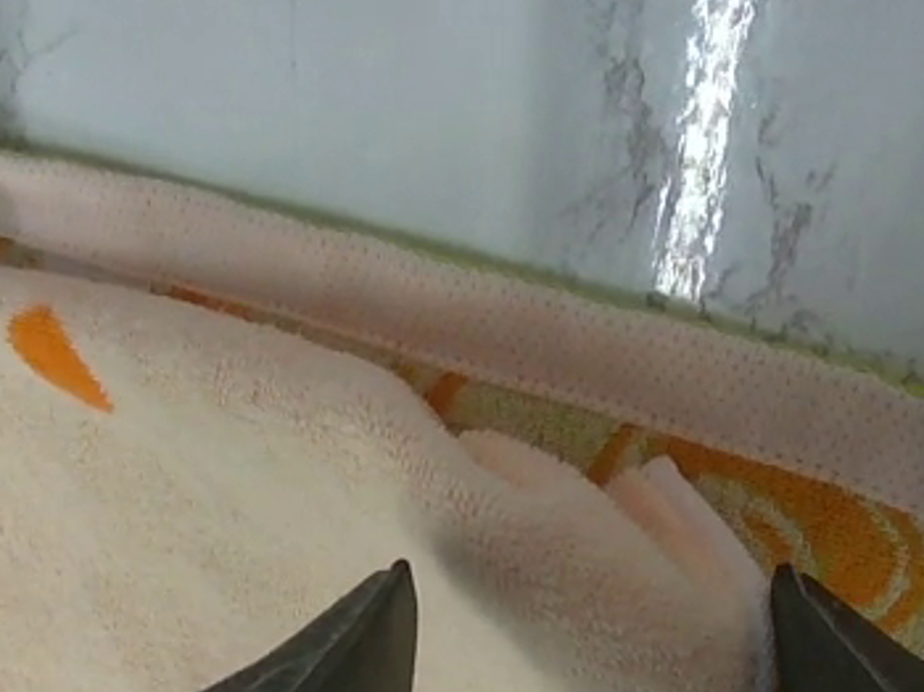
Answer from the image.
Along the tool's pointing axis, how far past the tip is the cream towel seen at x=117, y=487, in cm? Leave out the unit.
5.8
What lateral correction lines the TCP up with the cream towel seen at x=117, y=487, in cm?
left 10.2
